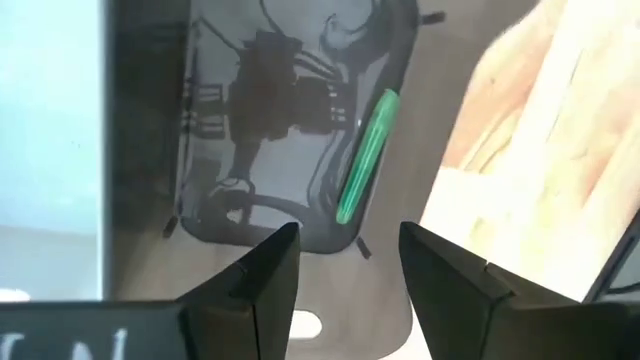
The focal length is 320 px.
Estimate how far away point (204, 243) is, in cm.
21.2
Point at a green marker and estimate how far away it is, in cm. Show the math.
Pixel: (364, 152)
Endpoints: (338, 223), (394, 91)
Span in the image = √((394 - 338)² + (223 - 91)²) = 143 px
True span ≈ 9.2 cm
Distance = focal length × true span / span in the image = 320 × 9.2 / 143 = 20.6 cm
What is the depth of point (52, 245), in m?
0.188
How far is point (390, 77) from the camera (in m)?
0.193
